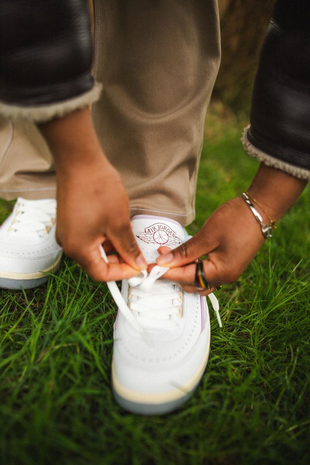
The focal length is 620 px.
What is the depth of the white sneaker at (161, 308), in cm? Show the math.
Edge pixels: (154, 215), (162, 414)
Physical span across the view ≈ 18.9 cm
Span in pixels = √((162 - 154)² + (414 - 215)²) = 199 px
Distance = focal length × physical span / span in pixels = 620 × 18.9 / 199 = 58.9 cm
